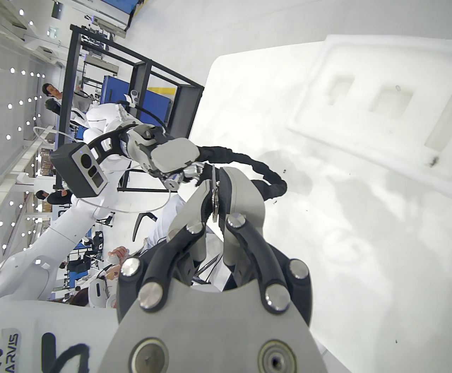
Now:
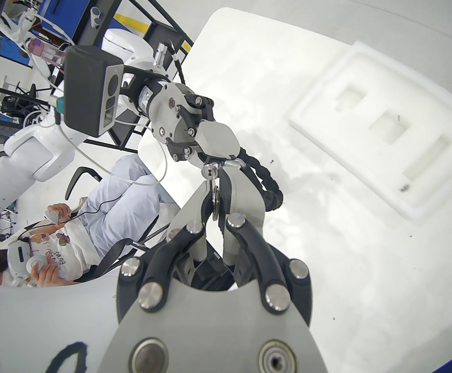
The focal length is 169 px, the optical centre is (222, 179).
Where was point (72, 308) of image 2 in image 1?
hidden
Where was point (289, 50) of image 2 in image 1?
[276, 68]
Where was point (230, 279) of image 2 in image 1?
hidden
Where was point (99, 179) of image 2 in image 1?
[155, 219]
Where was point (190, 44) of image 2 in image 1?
hidden
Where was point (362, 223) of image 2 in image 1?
[399, 215]
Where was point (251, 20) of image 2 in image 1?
[241, 57]
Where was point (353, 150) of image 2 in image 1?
[359, 137]
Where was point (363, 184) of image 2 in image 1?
[386, 169]
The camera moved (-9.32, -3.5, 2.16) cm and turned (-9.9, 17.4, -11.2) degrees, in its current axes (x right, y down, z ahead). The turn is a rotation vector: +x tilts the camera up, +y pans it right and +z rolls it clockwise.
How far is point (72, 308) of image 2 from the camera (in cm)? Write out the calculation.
Match in image 1: hidden, so can't triangulate
Depth ~ 28.9 cm
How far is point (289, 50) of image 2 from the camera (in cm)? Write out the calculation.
Match in image 1: (276, 68)
Lens distortion: too large to triangulate
Depth ~ 41.9 cm
